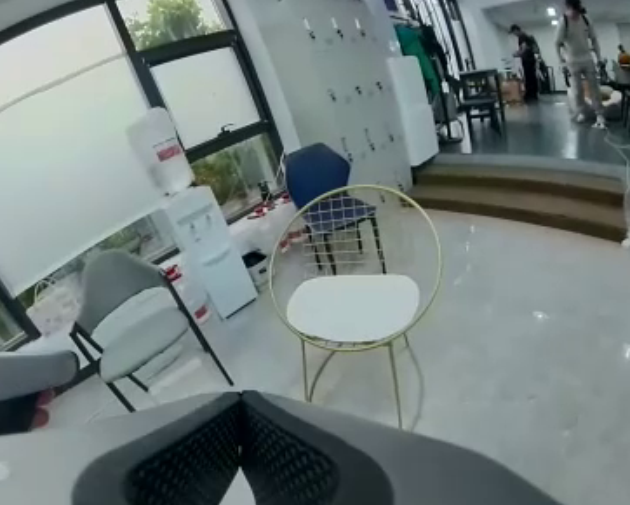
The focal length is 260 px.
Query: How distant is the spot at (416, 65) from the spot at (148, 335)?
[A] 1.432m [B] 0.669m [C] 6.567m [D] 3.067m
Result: D
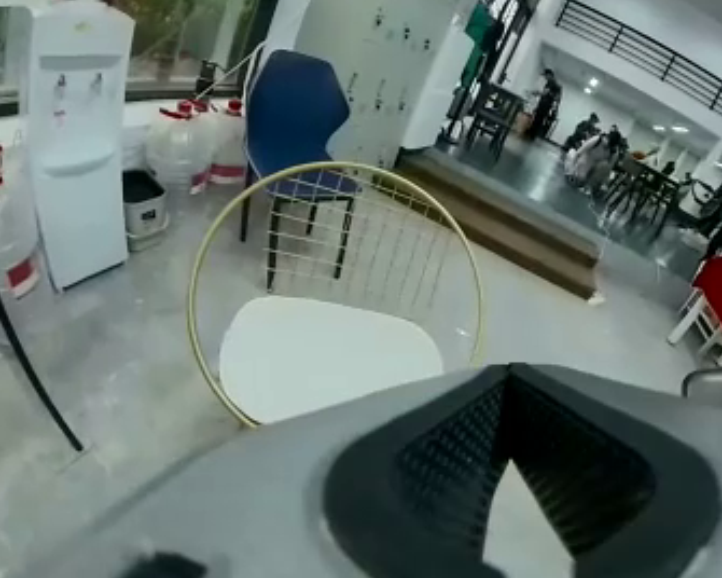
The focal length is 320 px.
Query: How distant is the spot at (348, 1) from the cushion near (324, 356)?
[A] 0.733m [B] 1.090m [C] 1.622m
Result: C
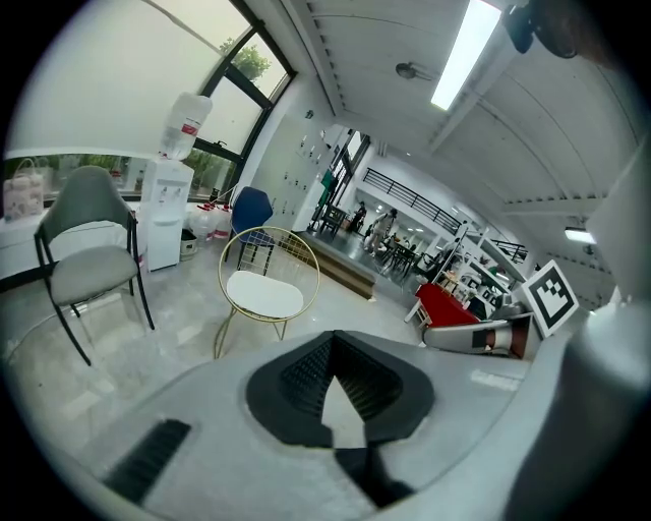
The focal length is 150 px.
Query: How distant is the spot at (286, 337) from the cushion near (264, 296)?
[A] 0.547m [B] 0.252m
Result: A
